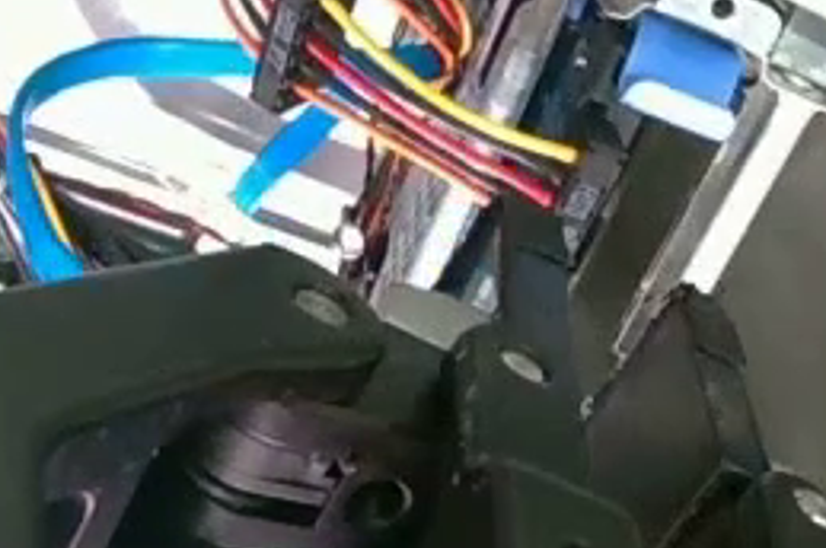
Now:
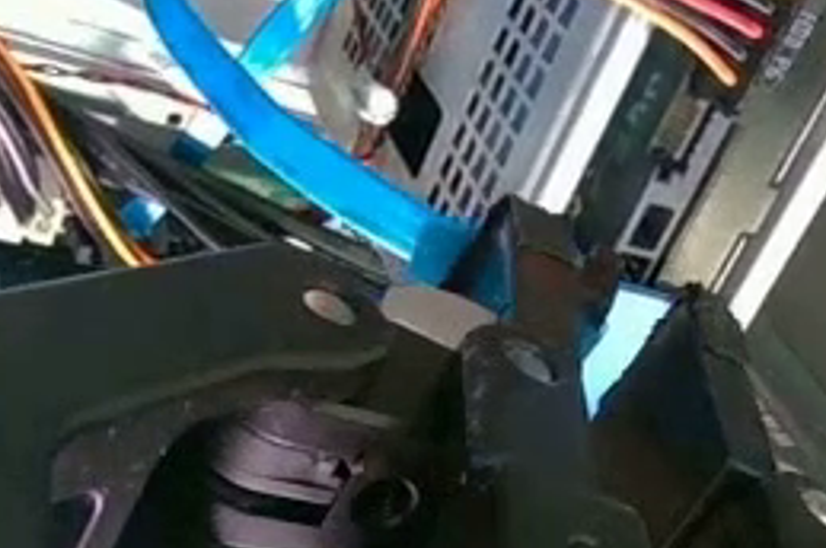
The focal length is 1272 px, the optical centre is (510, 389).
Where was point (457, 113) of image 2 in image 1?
[390, 254]
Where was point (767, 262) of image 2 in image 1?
hidden
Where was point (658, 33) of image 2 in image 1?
[489, 194]
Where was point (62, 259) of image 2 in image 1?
hidden
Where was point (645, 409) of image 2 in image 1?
moved
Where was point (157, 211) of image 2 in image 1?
hidden
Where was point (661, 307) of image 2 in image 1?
hidden
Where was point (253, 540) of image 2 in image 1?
on the gripper
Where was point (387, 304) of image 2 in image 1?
on the gripper
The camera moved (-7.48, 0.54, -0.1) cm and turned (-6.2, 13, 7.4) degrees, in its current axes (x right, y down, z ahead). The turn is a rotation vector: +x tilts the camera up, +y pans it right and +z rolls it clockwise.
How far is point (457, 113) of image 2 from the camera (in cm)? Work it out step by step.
Same point in image 1: (390, 254)
Lens distortion: small
Without the rotation = (390, 254) rotated by (6.2, -13, -7.4) degrees = (55, 139)
Disparity in x = 55 − 457 = -402 px
Pixels from centre = 55 − 510 = -455 px
Depth = (focal length × move right − pixels from centre × move ahead) / disparity = (1272 × (-7.48) − (-455) × (-0.1)) / (-402) = (-9514.56 − 45.5) / (-402) = -9560.06 / (-402) = 23.8 cm
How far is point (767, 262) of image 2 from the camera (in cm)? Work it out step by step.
Same point in image 1: hidden, so can't triangulate
Estimated depth ≈ 21.0 cm
